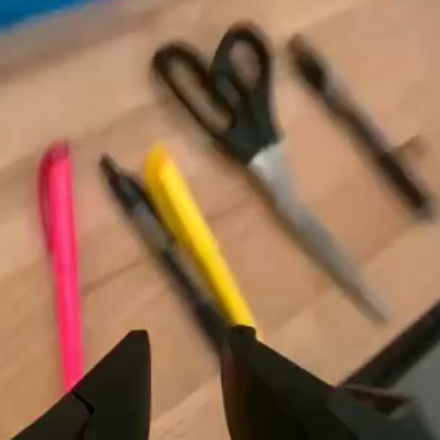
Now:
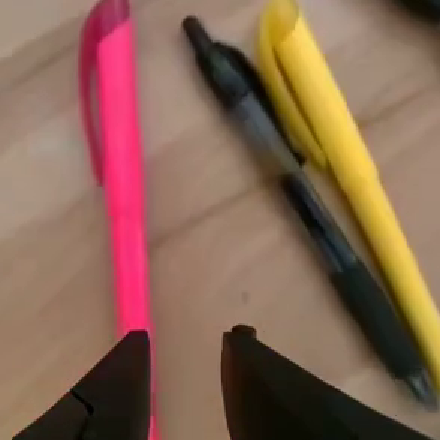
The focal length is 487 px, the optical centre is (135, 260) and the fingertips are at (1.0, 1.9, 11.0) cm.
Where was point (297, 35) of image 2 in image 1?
[168, 169]
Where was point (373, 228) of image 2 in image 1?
[217, 281]
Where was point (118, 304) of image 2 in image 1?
[60, 331]
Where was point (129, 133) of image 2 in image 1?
[69, 222]
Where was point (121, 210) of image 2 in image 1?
[66, 268]
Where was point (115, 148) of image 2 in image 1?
[61, 231]
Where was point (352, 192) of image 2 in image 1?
[204, 260]
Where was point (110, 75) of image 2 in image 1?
[57, 188]
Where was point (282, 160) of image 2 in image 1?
[162, 241]
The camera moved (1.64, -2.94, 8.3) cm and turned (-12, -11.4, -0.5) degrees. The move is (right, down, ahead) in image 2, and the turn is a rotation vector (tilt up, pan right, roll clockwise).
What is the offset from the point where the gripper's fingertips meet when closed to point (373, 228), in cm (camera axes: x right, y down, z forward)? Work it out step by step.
In image 1: (217, 281)
Lens distortion: small
Corrected for the turn = (217, 281) rotated by (12, 11.4, 0.5) degrees = (324, 177)
Parallax in y = 177 − 228 = -51 px
Pixels from centre = 177 − 260 = -83 px
Depth = (focal length × move down − pixels from centre × move ahead) / parallax = (487 × (-2.94) − (-83) × 8.3) / (-51) = (-1431.78 − (-688.9)) / (-51) = -742.88 / (-51) = 14.6 cm
Right of the camera = (x − centre x) × depth / focal length = (373 − 135) × 14.6 / 487 = 7.1 cm
Down from the camera = (y − centre y) × depth / focal length = (228 − 260) × 14.6 / 487 = -1.0 cm
Offset = (right, down, depth) − fingertips = (7.1, -1.0, 14.6) − (1.0, 1.9, 11.0) = (6.1, -2.9, 3.6) cm
Between the fingers? no
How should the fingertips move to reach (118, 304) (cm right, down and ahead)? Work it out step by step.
In image 1: (60, 331)
Lens distortion: small
Corrected for the turn = (60, 331) rotated by (12, 11.4, 0.5) degrees = (158, 228)
Parallax in y = 228 − 304 = -76 px
Pixels from centre = 228 − 260 = -32 px
Depth = (focal length × move down − pixels from centre × move ahead) / parallax = (487 × (-2.94) − (-32) × 8.3) / (-76) = (-1431.78 − (-265.6)) / (-76) = -1166.18 / (-76) = 15.3 cm
Right of the camera = (x − centre x) × depth / focal length = (118 − 135) × 15.3 / 487 = -0.5 cm
Down from the camera = (y − centre y) × depth / focal length = (304 − 260) × 15.3 / 487 = 1.4 cm
Offset = (right, down, depth) − fingertips = (-0.5, 1.4, 15.3) − (1.0, 1.9, 11.0) = (-1.5, -0.5, 4.3) cm
Between the fingers? no
